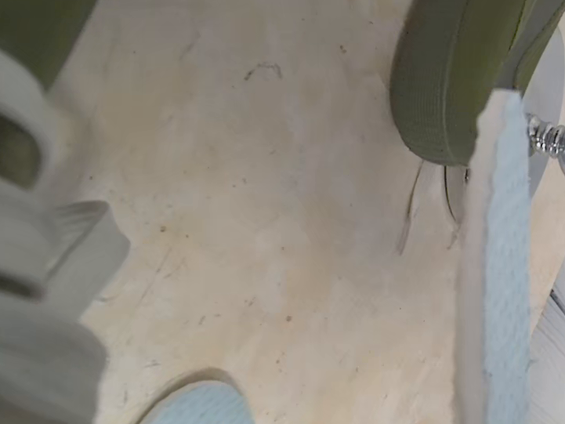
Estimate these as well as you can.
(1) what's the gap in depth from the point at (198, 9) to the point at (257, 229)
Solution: approximately 4.4 centimetres
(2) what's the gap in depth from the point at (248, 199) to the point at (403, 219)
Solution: approximately 9.4 centimetres
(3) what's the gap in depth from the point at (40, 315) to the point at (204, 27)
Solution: approximately 11.9 centimetres
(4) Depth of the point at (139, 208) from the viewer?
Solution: approximately 19.3 centimetres
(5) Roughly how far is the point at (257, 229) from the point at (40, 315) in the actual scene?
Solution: approximately 16.2 centimetres
